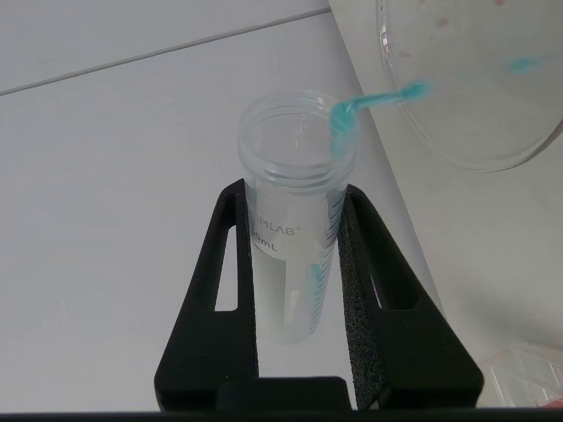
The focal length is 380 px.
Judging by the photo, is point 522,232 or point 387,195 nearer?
point 522,232

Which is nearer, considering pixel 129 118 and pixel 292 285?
pixel 292 285

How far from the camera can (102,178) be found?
0.364 m

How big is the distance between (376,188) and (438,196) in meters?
0.060

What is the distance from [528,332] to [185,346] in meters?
0.315

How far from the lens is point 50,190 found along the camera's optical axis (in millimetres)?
364

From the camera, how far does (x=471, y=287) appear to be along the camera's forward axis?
0.352 m

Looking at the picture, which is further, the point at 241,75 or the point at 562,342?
the point at 241,75

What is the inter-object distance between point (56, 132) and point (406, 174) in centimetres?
36.2

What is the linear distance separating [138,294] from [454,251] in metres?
0.303

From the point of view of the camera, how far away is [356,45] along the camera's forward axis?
1.279 ft

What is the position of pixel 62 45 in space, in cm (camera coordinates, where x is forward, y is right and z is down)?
(37.4, -22.5, -17.0)

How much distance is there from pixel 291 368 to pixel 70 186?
0.915 ft

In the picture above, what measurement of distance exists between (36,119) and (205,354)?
1.303 feet

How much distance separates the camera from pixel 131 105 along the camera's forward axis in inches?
14.66

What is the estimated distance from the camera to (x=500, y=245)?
11.82 inches

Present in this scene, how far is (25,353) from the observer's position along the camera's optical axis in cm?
34.7

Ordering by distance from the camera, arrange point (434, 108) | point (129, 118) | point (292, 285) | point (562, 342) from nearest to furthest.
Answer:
point (292, 285) → point (562, 342) → point (434, 108) → point (129, 118)

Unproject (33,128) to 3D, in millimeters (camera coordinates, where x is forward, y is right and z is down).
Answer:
(368, -251, -84)

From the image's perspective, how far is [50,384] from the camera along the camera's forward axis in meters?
0.346

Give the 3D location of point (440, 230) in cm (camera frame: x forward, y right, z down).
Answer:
(37.9, 15.6, 1.9)

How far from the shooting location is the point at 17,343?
0.348 meters

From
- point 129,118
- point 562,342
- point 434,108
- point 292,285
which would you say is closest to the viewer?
point 292,285
